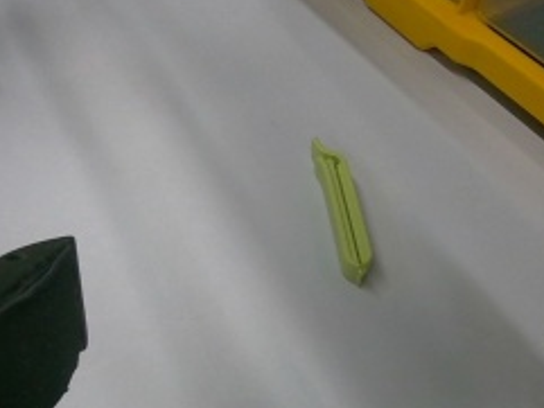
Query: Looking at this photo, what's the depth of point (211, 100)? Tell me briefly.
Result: The depth is 0.244 meters.
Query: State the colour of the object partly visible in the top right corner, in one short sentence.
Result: It is mostly yellow.
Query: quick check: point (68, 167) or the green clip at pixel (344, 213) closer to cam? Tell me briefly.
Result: The green clip at pixel (344, 213) sits closer.
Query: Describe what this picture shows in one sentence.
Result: A slim light green clip-like object lies on a pale surface, with part of a yellow object at the top right and a dark gripper finger at the lower left.
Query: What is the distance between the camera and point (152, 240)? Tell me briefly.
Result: Somewhere near 0.194 meters.
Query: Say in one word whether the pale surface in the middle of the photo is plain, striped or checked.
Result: Plain
